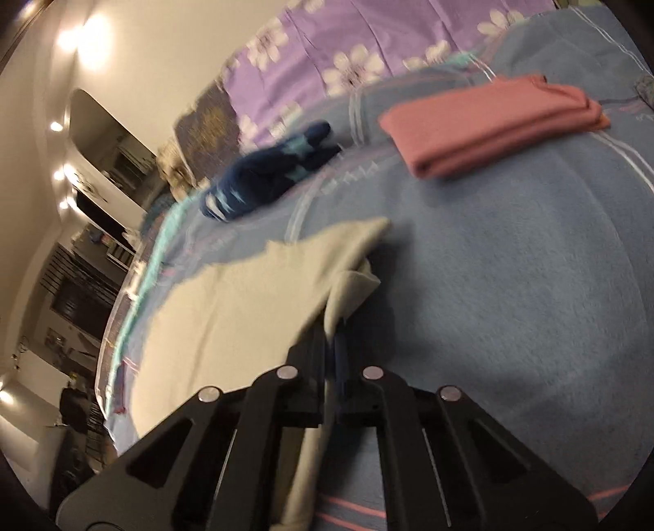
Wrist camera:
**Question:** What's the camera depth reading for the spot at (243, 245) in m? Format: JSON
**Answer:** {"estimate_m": 0.327}

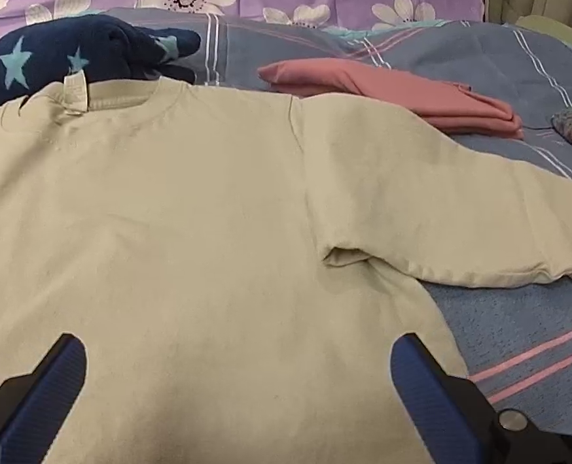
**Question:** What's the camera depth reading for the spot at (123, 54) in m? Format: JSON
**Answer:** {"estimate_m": 0.333}

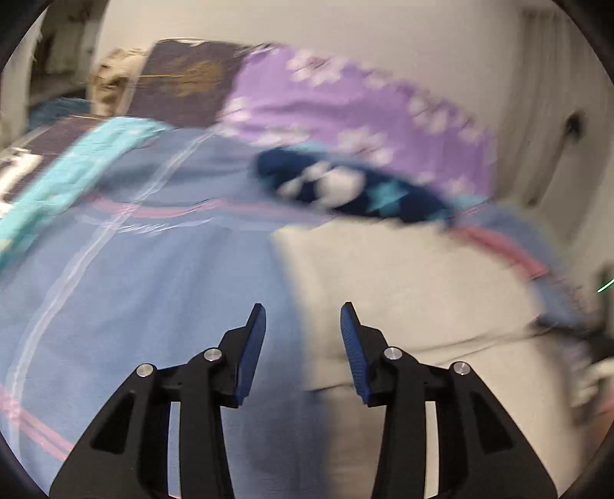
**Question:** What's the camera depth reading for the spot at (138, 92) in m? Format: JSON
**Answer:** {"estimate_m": 0.681}

